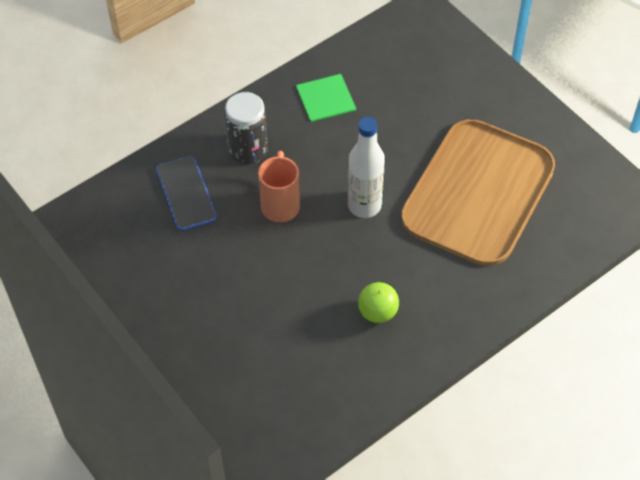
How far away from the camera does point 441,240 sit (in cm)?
227.8

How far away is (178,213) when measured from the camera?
2306 millimetres

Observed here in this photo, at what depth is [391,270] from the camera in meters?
2.25

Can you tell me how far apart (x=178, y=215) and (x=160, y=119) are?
1.28 m

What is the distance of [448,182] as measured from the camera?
2347 mm

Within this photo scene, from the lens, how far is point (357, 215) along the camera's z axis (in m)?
2.31

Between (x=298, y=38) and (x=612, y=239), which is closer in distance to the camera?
(x=612, y=239)

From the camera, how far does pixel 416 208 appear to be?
231.6cm

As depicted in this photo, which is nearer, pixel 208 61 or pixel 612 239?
pixel 612 239

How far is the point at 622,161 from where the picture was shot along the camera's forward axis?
7.794 feet

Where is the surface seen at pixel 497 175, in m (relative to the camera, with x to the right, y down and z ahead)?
(0.324, -0.118, 2.355)

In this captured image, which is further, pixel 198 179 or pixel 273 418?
pixel 198 179

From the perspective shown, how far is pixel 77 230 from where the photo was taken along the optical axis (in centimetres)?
229.6

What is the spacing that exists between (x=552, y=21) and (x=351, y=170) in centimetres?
171.1

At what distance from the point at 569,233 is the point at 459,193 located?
0.684ft

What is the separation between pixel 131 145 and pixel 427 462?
46.95 inches

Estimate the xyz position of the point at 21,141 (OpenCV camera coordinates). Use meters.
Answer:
(-0.808, -0.267, 3.494)
